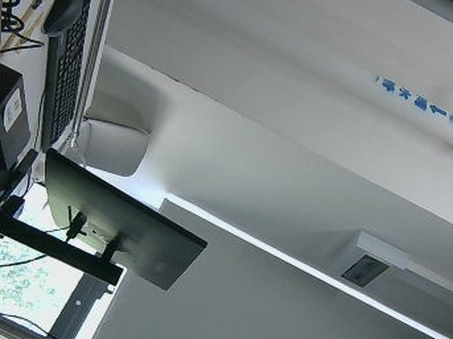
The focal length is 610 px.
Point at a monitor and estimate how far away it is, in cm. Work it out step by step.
Pixel: (124, 228)
Opposite edges: (45, 182), (186, 268)
Apparent size = √((186 - 45)² + (268 - 182)²) = 165 px
True size ≈ 31.2 cm
Distance = focal length · true size / apparent size = 610 · 31.2 / 165 = 115.3 cm
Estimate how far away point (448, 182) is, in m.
2.54
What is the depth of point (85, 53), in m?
1.46
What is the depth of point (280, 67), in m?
2.58
